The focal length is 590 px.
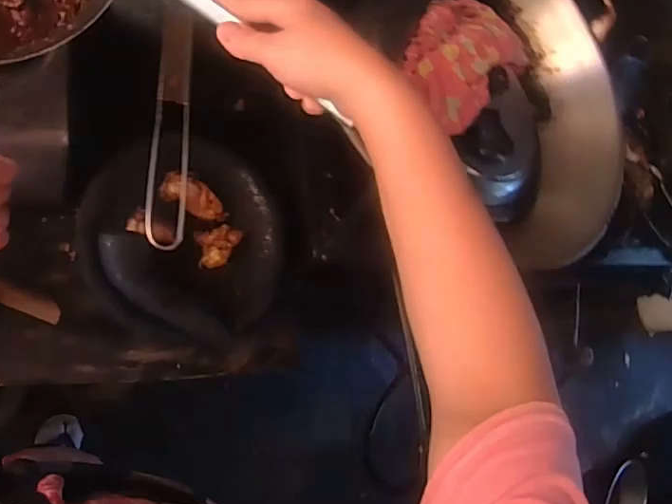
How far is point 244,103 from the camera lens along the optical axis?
77.2cm

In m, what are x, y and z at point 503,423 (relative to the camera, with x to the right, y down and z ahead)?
(0.103, 0.098, 0.325)

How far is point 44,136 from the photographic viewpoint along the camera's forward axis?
54.0 centimetres

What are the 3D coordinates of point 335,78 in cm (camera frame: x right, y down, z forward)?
(0.3, -10.2, 33.9)

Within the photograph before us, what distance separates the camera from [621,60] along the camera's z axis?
3.700 feet

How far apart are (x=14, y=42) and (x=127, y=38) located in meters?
0.189

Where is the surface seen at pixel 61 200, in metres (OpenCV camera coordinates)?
(-0.303, -0.057, 0.597)

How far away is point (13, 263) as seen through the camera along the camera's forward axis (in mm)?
576

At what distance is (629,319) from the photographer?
210.9 cm

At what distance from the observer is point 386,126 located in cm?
33.5

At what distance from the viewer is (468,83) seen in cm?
66.3

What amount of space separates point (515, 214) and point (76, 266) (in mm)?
606

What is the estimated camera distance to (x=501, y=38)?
2.329ft

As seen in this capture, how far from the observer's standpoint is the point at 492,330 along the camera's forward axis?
336 mm
